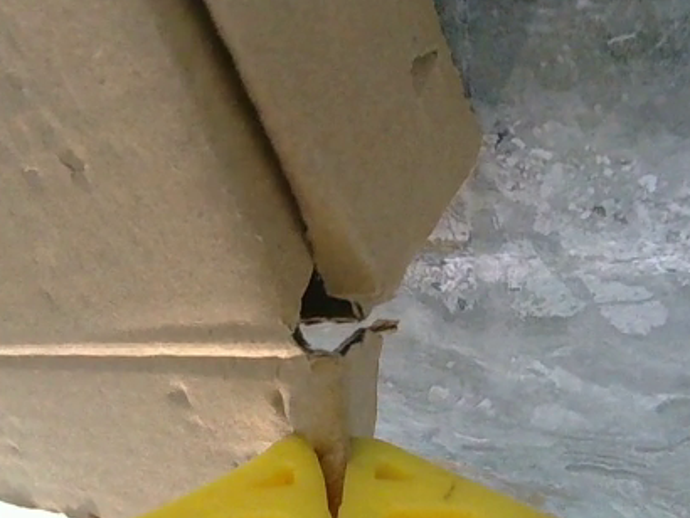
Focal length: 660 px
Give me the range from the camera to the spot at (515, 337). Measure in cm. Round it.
About 15 centimetres

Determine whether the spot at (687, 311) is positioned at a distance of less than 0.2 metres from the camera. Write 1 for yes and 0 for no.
1

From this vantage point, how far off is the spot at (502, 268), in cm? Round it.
About 14 centimetres

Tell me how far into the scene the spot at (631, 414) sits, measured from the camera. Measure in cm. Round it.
About 15 centimetres

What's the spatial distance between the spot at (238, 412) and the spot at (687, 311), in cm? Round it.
About 9 centimetres

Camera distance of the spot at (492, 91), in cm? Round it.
About 12 centimetres

